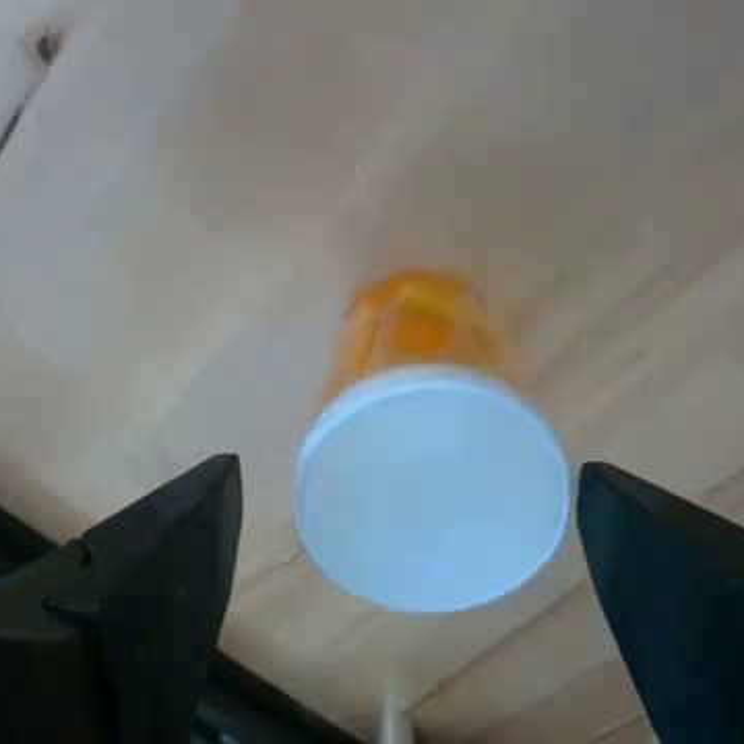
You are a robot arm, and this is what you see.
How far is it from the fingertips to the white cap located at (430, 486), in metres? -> 0.005 metres
